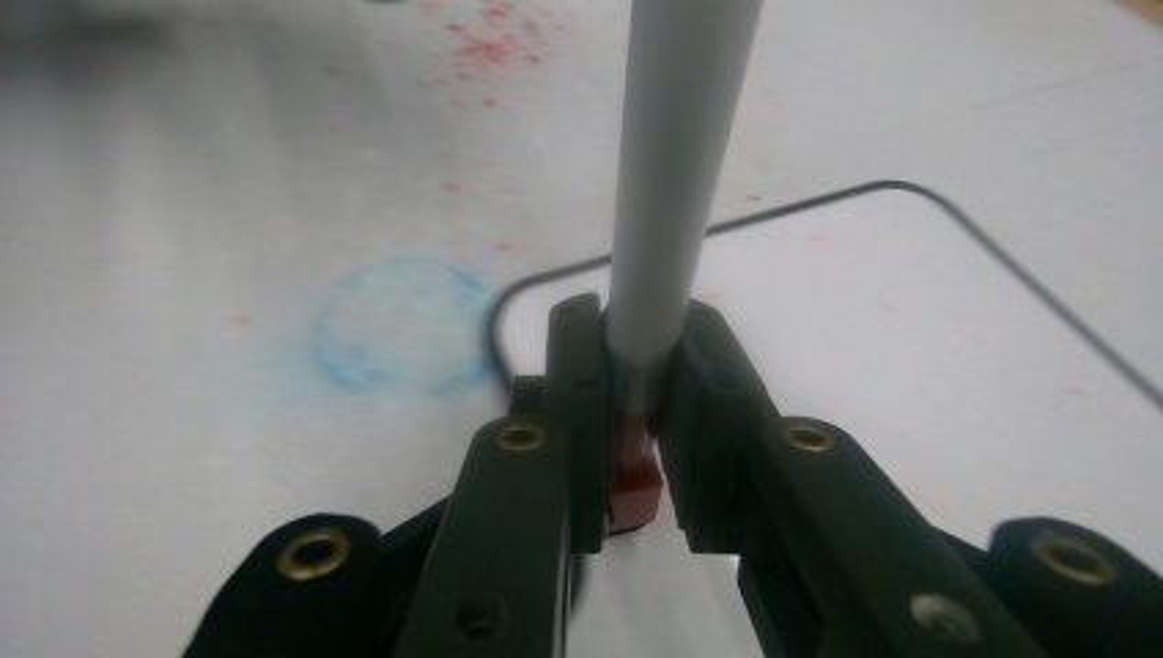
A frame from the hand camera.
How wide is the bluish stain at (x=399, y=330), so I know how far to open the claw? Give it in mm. approx. 42 millimetres
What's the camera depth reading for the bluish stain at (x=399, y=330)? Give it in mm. approx. 152 millimetres
